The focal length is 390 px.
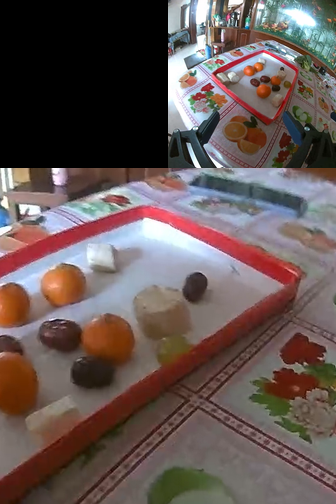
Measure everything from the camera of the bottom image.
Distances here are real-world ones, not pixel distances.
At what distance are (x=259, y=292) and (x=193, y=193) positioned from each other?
0.873 feet

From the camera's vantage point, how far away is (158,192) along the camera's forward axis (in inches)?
20.53

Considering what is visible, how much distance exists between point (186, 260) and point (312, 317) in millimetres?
130

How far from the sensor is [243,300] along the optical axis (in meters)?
0.317

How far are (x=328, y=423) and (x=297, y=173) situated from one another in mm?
602

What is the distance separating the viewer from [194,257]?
37.3cm

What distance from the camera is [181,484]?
0.617 feet

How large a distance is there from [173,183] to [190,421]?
43.4 centimetres

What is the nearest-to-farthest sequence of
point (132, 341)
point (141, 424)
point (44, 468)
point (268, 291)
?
point (44, 468) < point (141, 424) < point (132, 341) < point (268, 291)

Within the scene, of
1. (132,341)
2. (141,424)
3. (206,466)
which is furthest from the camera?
(132,341)

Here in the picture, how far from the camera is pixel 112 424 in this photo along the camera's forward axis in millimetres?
203

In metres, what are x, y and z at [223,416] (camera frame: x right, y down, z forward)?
(0.032, 0.047, 0.224)

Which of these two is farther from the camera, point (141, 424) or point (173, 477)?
point (141, 424)

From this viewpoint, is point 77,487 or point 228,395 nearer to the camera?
point 77,487

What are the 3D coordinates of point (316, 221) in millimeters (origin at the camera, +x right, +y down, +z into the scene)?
(197, -163, 492)

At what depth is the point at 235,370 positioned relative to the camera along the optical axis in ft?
0.836

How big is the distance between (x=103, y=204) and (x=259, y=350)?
306mm

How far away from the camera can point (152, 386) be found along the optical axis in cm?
21.2

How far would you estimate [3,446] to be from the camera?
19.9cm

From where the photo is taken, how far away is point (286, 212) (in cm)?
49.7

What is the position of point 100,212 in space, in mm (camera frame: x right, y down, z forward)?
(-82, -152, 454)

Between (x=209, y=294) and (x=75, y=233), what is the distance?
0.148 meters

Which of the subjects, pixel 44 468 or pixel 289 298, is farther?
pixel 289 298
